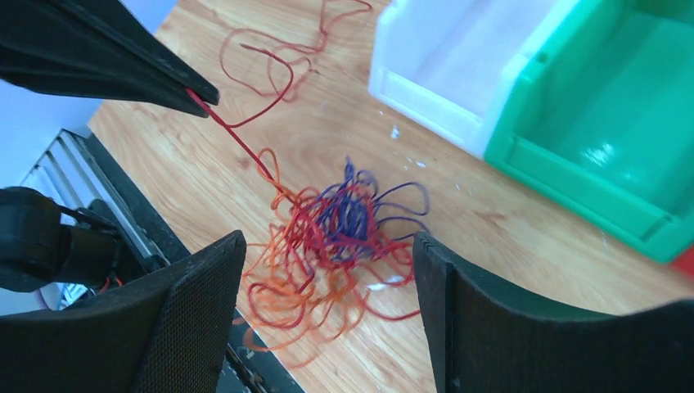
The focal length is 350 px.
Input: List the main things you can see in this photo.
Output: Tangled wires or cords, green bin, white bin, wooden table, black gripper parts
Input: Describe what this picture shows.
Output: Black gripper fingers are over a wooden table with a tangle of red, orange and dark blue strands, one red strand is stretched up to a black tool, and white and green bins sit nearby.
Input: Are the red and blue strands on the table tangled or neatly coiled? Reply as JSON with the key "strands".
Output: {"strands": "tangled"}
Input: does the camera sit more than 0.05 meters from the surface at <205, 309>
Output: yes
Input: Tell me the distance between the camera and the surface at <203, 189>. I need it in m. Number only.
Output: 0.410
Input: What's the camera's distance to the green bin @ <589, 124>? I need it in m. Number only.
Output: 0.261
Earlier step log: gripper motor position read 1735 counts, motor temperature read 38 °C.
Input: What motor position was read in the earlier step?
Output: The gripper motor position was read as 1735 counts.
